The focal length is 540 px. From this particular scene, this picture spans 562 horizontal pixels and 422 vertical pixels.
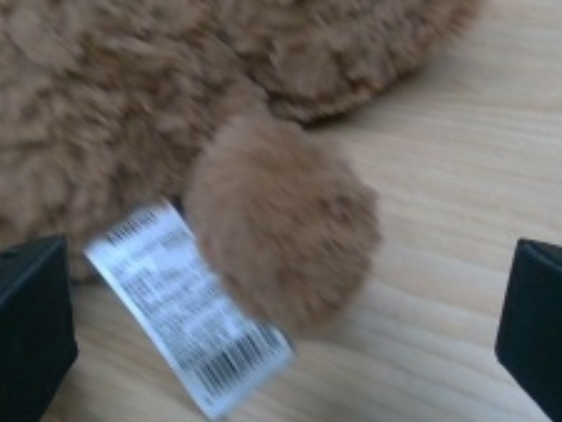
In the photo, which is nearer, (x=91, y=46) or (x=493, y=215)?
(x=91, y=46)

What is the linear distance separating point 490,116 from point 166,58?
144mm

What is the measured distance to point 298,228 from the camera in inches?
6.24

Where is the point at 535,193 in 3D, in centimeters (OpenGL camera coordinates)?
(9.8, 0.6, -22.0)

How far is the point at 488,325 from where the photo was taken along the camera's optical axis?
0.617 ft

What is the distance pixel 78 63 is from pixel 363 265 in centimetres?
10.9

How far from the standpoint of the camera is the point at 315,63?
0.217 m

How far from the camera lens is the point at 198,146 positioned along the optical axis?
0.196 metres

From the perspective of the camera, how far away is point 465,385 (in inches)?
6.94

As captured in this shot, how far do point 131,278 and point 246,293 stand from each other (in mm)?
42

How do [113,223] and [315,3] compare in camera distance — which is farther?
[315,3]

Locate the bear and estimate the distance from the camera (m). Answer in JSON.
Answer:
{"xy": [78, 103], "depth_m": 0.171}

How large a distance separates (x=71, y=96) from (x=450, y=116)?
0.161 meters

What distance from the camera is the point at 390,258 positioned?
0.673ft

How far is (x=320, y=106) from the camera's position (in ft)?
0.758

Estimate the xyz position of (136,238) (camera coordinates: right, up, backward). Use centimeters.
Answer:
(-5.0, -1.0, -18.4)

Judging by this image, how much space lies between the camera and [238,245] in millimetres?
161

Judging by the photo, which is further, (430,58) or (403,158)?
(430,58)
